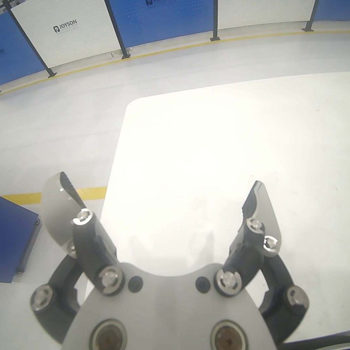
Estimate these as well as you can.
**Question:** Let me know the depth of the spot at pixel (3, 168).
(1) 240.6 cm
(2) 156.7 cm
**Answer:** 2

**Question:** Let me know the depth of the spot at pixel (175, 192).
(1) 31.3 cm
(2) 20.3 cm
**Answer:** 1

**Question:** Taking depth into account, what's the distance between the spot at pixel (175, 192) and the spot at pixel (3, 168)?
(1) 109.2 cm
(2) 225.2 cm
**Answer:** 2

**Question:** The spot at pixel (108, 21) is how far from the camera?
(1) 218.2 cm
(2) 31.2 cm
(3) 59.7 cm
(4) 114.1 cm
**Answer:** 1

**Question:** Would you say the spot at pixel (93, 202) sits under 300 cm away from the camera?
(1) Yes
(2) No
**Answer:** 1

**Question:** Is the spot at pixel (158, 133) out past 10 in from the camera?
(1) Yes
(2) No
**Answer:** 1

